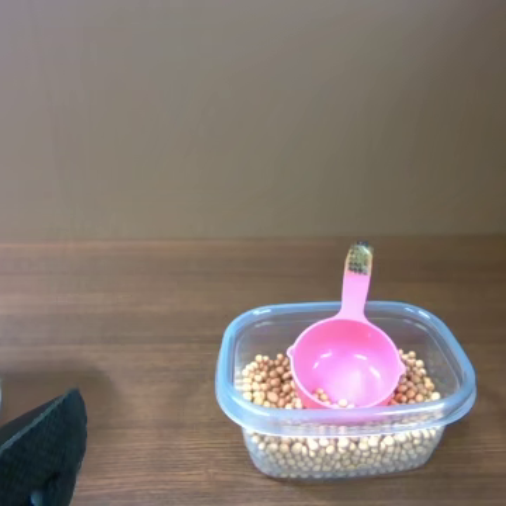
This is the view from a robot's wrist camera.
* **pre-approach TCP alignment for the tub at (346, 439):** 2.2 centimetres to the right, 14.0 centimetres down
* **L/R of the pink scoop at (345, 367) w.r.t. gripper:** right
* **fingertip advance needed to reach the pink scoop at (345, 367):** 19.8 centimetres
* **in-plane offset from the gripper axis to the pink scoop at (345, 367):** 2.6 centimetres to the right, 14.5 centimetres down
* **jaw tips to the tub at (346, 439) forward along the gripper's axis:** 12.6 centimetres
